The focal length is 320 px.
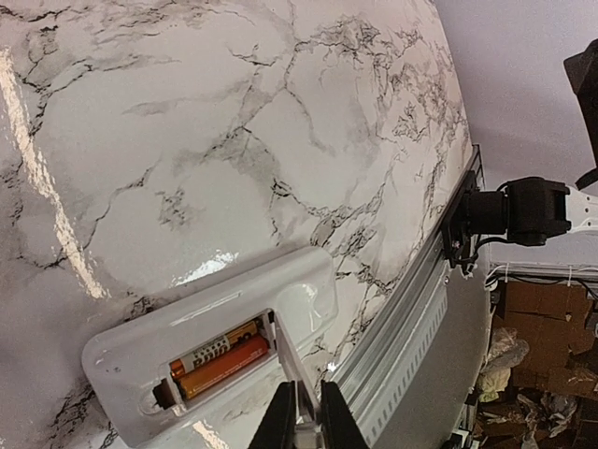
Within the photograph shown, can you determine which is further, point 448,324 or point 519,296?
point 519,296

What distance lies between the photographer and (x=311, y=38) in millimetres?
179

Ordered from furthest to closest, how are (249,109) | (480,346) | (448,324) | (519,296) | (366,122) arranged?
(519,296) > (480,346) > (448,324) > (366,122) > (249,109)

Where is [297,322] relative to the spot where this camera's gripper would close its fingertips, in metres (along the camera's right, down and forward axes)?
(-0.005, -0.011, 0.050)

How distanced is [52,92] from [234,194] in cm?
9.0

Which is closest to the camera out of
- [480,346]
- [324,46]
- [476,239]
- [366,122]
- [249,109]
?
[249,109]

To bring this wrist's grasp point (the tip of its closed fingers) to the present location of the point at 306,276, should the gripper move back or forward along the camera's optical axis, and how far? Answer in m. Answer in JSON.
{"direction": "forward", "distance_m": 0.056}

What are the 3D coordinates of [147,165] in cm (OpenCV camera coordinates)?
(-6.1, -2.5, 11.0)

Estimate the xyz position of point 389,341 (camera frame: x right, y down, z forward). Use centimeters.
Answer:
(7.4, 9.6, 25.8)

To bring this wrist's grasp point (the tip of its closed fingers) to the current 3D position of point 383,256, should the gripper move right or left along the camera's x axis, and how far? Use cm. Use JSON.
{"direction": "right", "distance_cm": 6.1}

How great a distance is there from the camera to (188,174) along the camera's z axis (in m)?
0.123

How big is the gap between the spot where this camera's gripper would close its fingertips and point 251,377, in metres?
0.040

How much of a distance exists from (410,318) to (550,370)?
2.792 metres

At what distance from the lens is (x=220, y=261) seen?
13.6cm

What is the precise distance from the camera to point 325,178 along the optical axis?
190mm

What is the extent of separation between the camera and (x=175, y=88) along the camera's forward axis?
11.6cm

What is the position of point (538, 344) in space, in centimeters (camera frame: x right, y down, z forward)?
(180.8, 87.6, 187.3)

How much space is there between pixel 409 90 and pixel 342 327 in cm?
24.4

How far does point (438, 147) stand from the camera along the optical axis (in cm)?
35.5

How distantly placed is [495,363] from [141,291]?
2.078 meters

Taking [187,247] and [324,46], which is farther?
[324,46]

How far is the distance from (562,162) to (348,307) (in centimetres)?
55.3

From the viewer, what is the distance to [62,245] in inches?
3.39

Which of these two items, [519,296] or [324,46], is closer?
[324,46]

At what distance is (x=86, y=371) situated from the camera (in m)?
0.082

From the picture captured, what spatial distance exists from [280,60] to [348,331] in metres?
0.180

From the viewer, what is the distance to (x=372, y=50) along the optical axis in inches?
9.36
